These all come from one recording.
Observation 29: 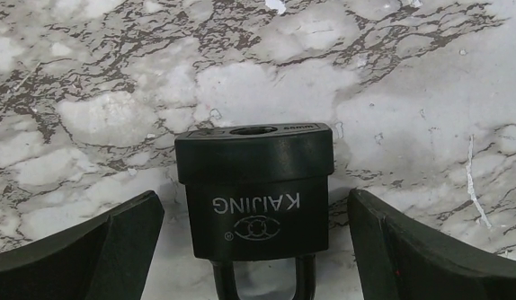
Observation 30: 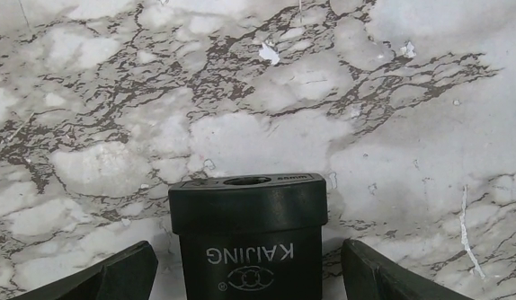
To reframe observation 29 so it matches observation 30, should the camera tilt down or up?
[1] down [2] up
2
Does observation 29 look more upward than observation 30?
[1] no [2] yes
1
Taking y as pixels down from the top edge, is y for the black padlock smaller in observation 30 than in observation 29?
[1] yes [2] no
2
